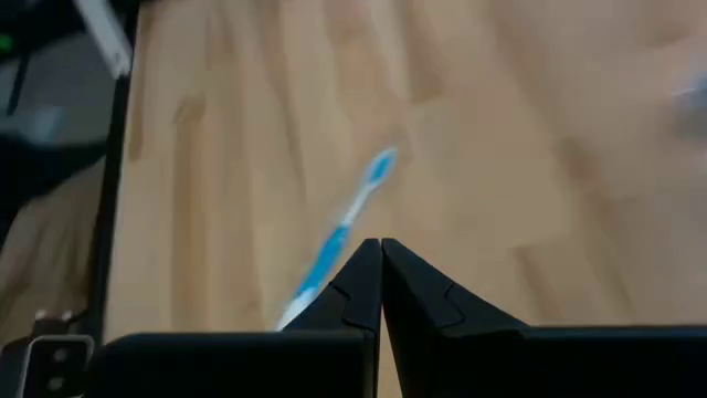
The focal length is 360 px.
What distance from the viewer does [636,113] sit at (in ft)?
0.78

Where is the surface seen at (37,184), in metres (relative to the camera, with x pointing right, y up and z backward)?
(-0.339, 0.011, -0.382)

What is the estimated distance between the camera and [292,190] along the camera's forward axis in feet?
0.95

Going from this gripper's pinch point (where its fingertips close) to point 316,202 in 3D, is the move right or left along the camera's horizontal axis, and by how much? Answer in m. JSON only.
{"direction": "left", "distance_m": 0.038}

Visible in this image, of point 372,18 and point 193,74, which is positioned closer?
point 372,18

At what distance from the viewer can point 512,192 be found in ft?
0.79

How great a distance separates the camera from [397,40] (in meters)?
0.32

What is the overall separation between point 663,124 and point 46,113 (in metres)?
0.60

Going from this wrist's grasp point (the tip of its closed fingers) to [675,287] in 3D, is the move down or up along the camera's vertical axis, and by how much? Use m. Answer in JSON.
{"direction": "down", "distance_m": 0.034}

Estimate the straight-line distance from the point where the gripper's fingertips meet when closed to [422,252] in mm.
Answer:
140

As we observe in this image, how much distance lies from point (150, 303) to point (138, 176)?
0.13 meters

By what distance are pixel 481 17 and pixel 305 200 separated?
21.4 centimetres

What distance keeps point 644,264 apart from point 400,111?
0.620 feet

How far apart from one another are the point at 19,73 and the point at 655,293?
0.71 meters

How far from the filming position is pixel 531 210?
23.4cm

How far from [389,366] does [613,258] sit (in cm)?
15.0

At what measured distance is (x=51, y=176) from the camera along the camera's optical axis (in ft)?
1.25

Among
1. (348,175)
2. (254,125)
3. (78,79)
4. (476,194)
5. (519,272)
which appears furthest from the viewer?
(78,79)

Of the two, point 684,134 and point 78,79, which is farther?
point 78,79

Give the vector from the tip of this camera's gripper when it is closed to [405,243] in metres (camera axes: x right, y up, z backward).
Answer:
(0.027, -0.015, -0.139)

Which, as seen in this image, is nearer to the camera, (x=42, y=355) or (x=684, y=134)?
(x=684, y=134)

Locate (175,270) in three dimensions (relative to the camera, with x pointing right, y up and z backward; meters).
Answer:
(-0.144, -0.062, -0.291)

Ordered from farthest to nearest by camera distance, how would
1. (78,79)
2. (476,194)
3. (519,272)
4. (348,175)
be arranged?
1. (78,79)
2. (348,175)
3. (476,194)
4. (519,272)

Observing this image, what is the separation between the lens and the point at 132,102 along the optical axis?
38.8 centimetres

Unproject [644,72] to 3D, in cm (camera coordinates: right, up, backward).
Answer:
(20.4, 8.5, -24.7)

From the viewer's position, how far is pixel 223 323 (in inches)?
10.36

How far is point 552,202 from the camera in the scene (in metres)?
0.23
